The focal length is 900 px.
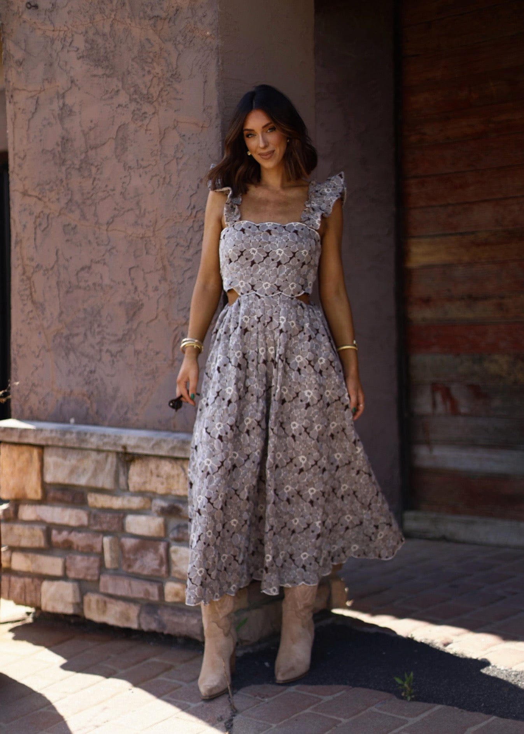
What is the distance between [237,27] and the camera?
337 centimetres

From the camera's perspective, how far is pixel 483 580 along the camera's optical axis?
419cm

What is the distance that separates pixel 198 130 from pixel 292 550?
5.20 ft

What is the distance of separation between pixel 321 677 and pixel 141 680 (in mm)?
629

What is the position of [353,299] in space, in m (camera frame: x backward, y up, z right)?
(-5.18, 0.39, 0.53)

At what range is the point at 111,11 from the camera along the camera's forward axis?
361 centimetres

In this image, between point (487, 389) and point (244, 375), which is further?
point (487, 389)

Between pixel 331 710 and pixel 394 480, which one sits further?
pixel 394 480

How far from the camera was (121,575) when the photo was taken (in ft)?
11.8

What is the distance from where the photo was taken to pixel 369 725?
2656mm

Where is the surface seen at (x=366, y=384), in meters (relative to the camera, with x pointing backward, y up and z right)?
(-5.14, -0.10, 0.60)

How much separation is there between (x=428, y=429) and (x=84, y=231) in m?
2.30

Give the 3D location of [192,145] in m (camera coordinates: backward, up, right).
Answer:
(-3.41, 0.84, -0.26)

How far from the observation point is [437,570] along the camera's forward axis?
4.40 meters

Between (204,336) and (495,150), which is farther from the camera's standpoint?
(495,150)

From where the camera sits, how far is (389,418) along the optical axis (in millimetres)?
5074

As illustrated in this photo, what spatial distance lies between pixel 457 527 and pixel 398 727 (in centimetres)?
241

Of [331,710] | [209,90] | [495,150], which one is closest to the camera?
[331,710]

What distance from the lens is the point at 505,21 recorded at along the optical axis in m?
4.66

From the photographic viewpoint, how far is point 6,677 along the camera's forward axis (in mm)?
3244

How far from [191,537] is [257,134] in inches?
54.2

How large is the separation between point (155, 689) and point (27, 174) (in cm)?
222

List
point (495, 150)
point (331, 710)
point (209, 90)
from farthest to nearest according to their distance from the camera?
point (495, 150), point (209, 90), point (331, 710)
